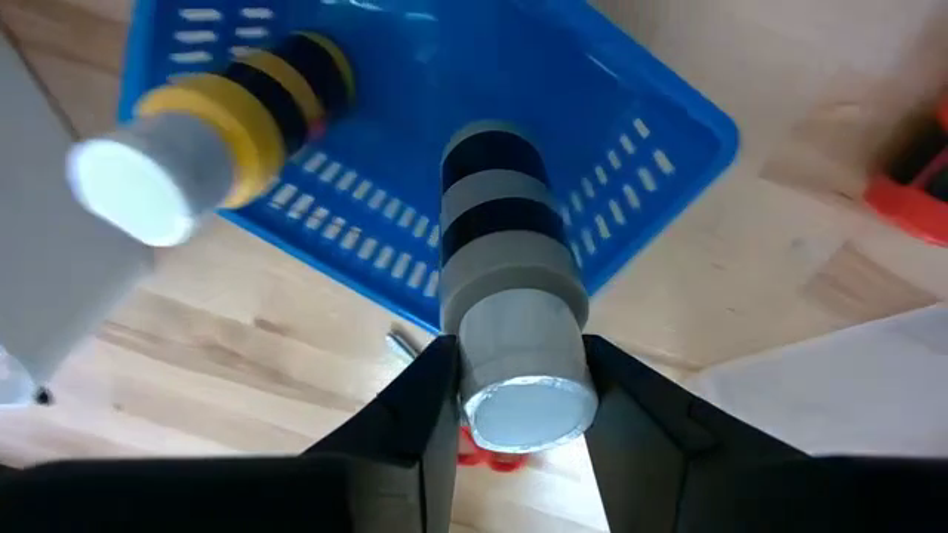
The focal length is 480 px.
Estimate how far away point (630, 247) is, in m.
0.145
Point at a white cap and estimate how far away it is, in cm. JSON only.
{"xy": [150, 172], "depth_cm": 10.1}
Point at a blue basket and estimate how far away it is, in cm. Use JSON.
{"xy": [522, 61], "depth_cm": 17.1}
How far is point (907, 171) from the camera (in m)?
0.165
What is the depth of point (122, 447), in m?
0.367
